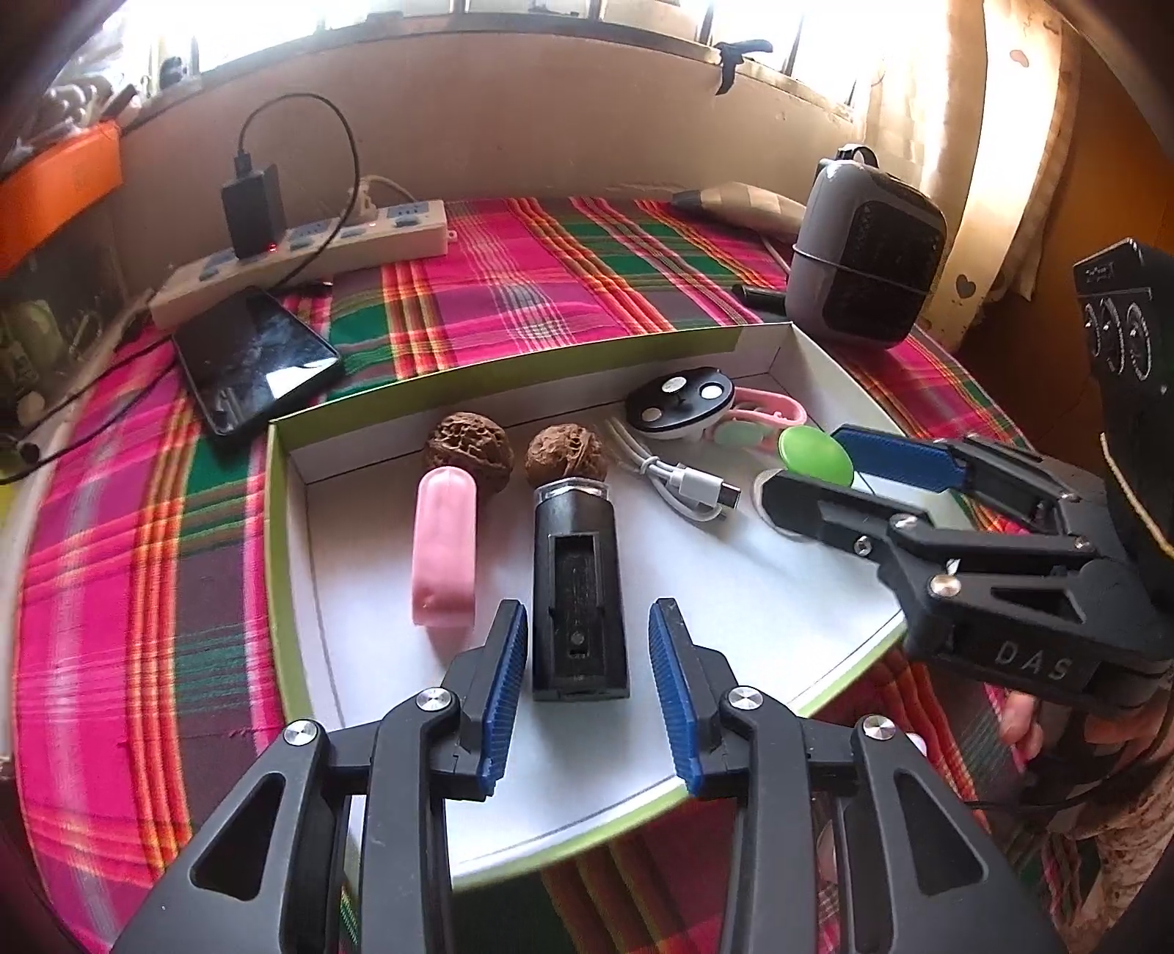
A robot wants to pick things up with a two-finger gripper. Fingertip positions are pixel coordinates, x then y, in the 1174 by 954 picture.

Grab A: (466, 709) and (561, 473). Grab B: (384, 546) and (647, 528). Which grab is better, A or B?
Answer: B

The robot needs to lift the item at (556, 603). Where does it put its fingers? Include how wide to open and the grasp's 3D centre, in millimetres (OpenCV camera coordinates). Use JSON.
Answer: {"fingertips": [[390, 564], [645, 563]], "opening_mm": 83, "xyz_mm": [-22, 21, 140]}

